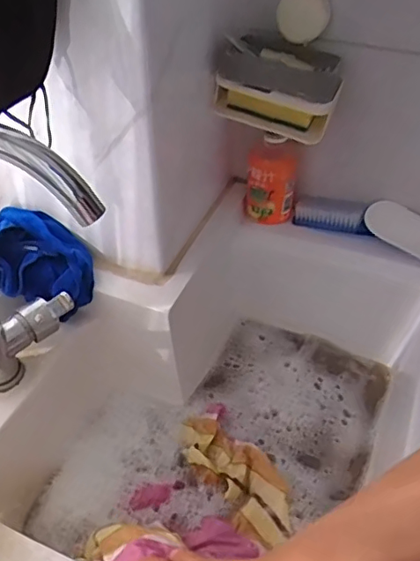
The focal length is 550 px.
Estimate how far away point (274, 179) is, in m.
0.732
